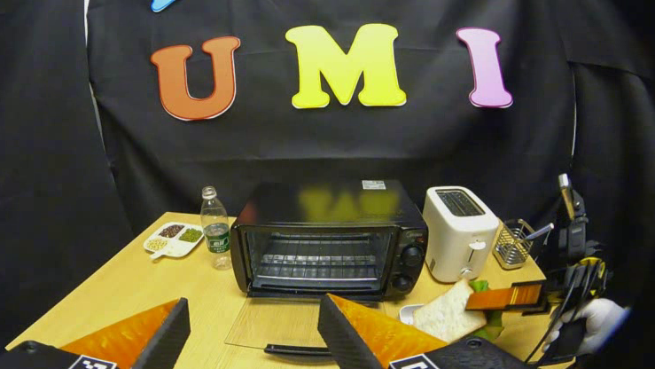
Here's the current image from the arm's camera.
**Question:** Tell me how far it is between the spot at (328, 157) and the spot at (140, 275). (Unit: mm)
**Answer:** Between the spot at (328, 157) and the spot at (140, 275), the distance is 614 mm.

**Question:** Depth to the spot at (446, 121), please. (Unit: mm)
**Answer:** The estimated depth of the spot at (446, 121) from the camera is 778 mm.

**Question:** Compute the depth of the spot at (140, 275) in camera coordinates. (Unit: mm)
**Answer:** The range from the camera to the spot at (140, 275) is 507 mm.

**Question:** At what distance from the camera does the spot at (403, 146) appear? (Unit: mm)
**Answer:** Along the camera's viewing axis, the spot at (403, 146) is 803 mm out.

**Question:** What's the camera depth reading for the spot at (192, 102)? (Unit: mm)
**Answer:** The spot at (192, 102) appears at a camera distance of 763 mm.

**Question:** If you measured straight from the spot at (192, 102) to the spot at (403, 146) with a ruler, what would you get? (Unit: mm)
**Answer:** The spot at (403, 146) lies at a distance from the spot at (192, 102) of about 653 mm.

**Question:** Distance of the spot at (417, 34) from the lens? (Unit: mm)
**Answer:** Along the camera's viewing axis, the spot at (417, 34) is 709 mm out.

